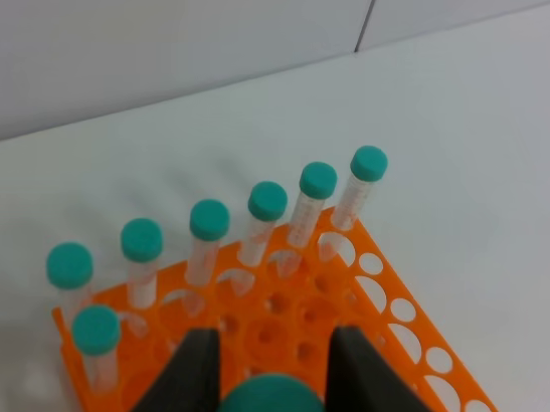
Find the true width of the test tube @ (69, 263). I need it in centimetres.
1.7 centimeters
Depth reading at the test tube @ (69, 263)? I need it in centimetres.
29.3 centimeters
